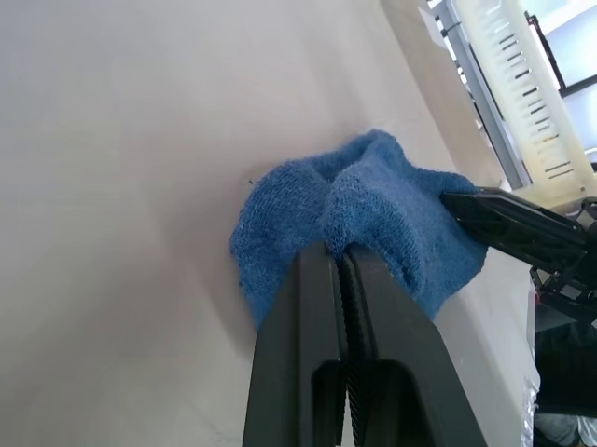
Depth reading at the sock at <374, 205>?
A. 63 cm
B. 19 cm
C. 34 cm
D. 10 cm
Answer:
D. 10 cm
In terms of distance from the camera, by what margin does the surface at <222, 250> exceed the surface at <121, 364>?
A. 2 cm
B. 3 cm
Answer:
B. 3 cm
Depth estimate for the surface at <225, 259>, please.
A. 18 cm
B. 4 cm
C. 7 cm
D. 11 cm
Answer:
D. 11 cm
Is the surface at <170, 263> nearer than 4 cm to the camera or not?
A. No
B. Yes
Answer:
A. No
